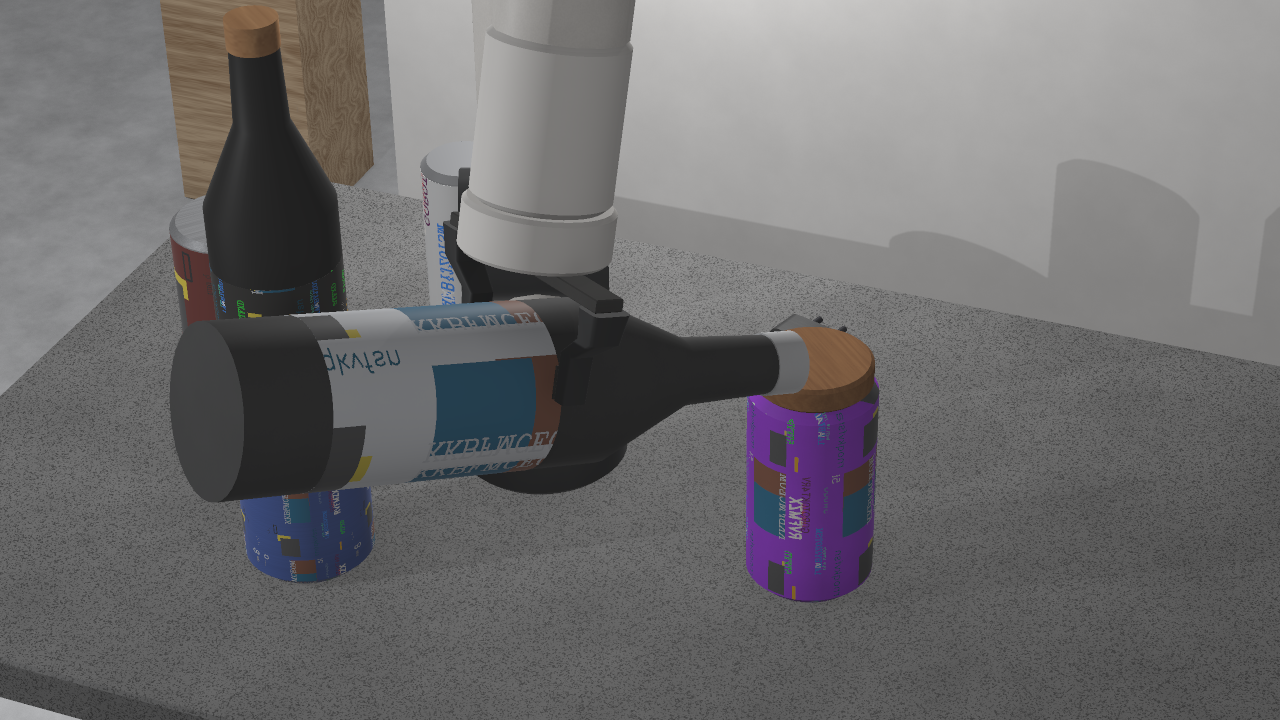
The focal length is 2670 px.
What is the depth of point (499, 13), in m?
1.123
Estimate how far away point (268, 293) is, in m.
1.497
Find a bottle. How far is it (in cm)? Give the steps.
Pixel: (435, 393)
Edges: (481, 302), (498, 472)
Size in pixels = √((498 − 481)² + (472 − 302)²) = 171 px
Actual size ≈ 7.5 cm
Depth = focal length × actual size ÷ size in pixels = 2670 × 7.5 ÷ 171 = 117.1 cm
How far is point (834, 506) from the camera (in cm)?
145.3
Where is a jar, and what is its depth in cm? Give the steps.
Pixel: (814, 474)
Edges: (809, 601), (814, 327)
Size in pixels = √((814 − 809)² + (601 − 327)²) = 274 px
Actual size ≈ 15.4 cm
Depth = focal length × actual size ÷ size in pixels = 2670 × 15.4 ÷ 274 = 150.1 cm
